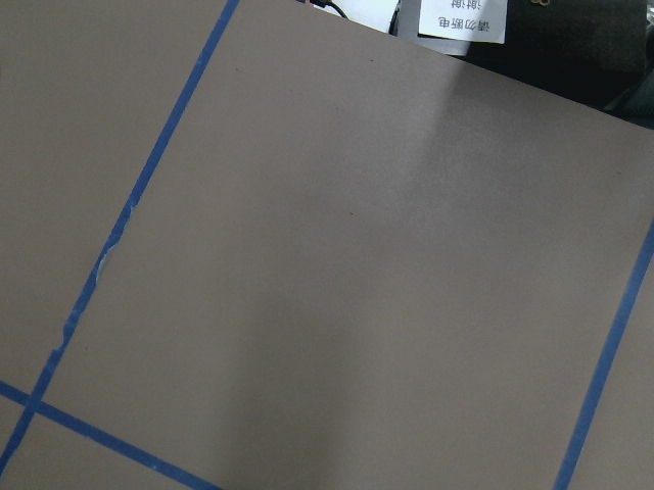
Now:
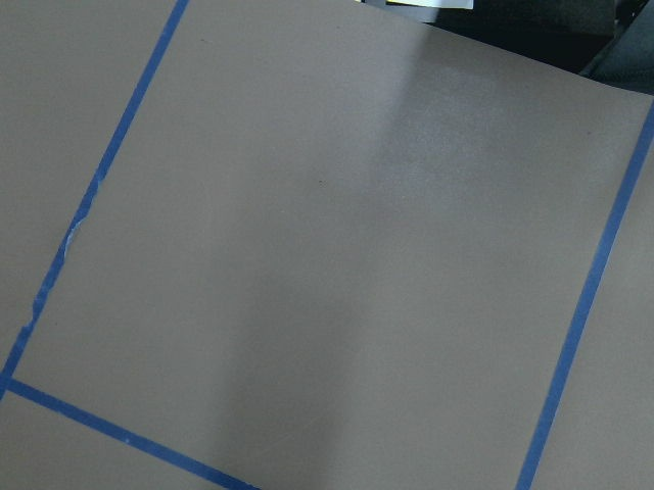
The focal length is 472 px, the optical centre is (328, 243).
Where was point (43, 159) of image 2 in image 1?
[76, 184]
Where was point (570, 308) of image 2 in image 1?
[598, 348]
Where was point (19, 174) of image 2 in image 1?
[53, 197]
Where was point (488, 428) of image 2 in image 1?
[514, 465]
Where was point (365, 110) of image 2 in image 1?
[397, 144]
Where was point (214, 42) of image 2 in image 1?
[248, 71]
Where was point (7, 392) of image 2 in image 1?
[36, 415]
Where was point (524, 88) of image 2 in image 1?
[556, 126]
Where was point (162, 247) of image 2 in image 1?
[193, 275]
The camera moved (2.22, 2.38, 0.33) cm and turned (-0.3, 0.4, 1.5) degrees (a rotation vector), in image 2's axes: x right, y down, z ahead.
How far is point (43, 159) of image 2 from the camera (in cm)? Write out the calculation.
Same point in image 1: (76, 184)
Lens distortion: small
Without the rotation = (76, 184) rotated by (0.3, -0.4, -1.5) degrees = (70, 188)
Shift in y = 188 - 159 = 29 px
Pixels from centre = 188 - 243 = -55 px
Depth = (focal length * move down - pixels from centre * move ahead) / shift = (472 * 2.38 - (-55) * 0.33) / 29 = (1123.36 - (-18.15)) / 29 = 1141.51 / 29 = 39.4 cm
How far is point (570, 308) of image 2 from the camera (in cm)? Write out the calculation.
Same point in image 1: (598, 348)
Lens distortion: small
Without the rotation = (598, 348) rotated by (0.3, -0.4, -1.5) degrees = (596, 338)
Shift in y = 338 - 308 = 30 px
Pixels from centre = 338 - 243 = 95 px
Depth = (focal length * move down - pixels from centre * move ahead) / shift = (472 * 2.38 - 95 * 0.33) / 30 = (1123.36 - 31.35) / 30 = 1092.01 / 30 = 36.4 cm
